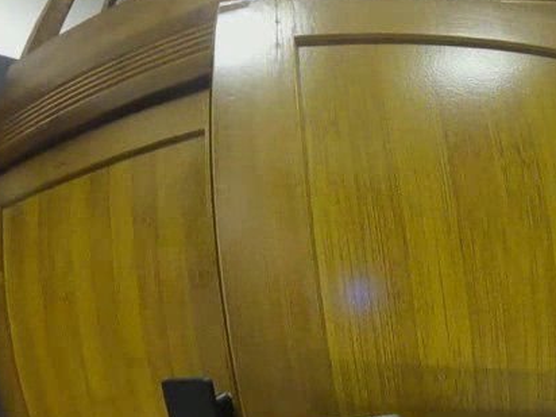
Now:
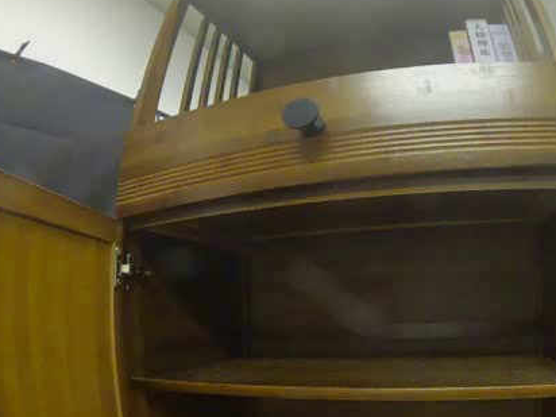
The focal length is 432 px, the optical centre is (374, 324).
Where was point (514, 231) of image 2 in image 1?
hidden
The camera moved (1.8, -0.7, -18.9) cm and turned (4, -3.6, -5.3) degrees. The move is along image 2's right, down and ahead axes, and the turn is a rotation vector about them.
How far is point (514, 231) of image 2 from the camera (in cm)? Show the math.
In image 1: hidden, so can't triangulate
Estimated depth ≈ 70.4 cm
